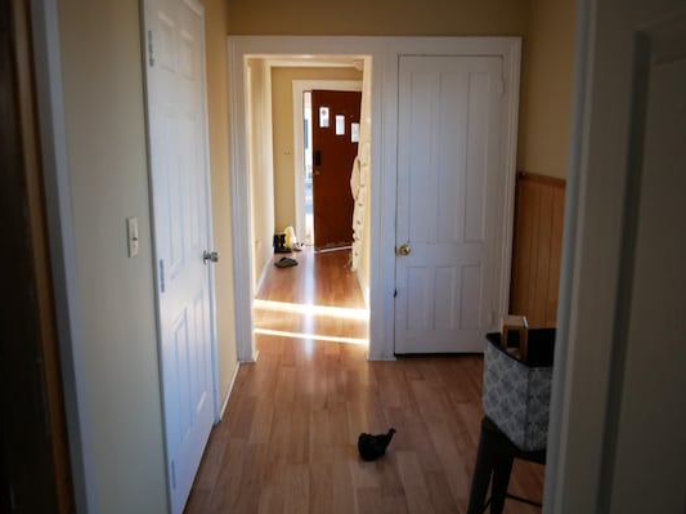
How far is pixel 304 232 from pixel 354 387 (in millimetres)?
4173

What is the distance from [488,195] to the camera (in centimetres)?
347

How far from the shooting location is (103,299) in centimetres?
131

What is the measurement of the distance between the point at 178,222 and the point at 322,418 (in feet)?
4.62

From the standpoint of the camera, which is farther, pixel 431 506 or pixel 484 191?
pixel 484 191

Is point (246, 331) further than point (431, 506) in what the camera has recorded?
Yes

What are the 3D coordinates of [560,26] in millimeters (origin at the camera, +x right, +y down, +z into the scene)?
(1166, -1235, 2855)

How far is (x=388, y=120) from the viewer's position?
3.34 metres

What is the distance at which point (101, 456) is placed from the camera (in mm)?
1276

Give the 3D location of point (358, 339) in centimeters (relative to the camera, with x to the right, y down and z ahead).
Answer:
(11, 60, 403)

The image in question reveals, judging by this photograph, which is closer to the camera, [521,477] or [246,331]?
[521,477]

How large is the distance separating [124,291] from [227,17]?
228 centimetres

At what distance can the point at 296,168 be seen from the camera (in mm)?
6968

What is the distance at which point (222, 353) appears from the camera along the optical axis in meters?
3.03

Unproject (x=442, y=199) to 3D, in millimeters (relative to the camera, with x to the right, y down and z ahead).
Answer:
(637, -373, 3478)

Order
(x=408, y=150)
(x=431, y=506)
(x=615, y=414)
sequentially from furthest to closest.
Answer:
(x=408, y=150)
(x=431, y=506)
(x=615, y=414)

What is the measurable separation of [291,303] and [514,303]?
2035 millimetres

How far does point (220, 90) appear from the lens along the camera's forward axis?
9.96 ft

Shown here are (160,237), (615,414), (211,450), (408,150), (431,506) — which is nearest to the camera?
(615,414)

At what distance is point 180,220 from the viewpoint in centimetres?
211

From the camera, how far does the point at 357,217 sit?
5.64 meters

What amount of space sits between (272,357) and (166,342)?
183 centimetres

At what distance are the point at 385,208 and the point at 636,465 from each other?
2.82 metres
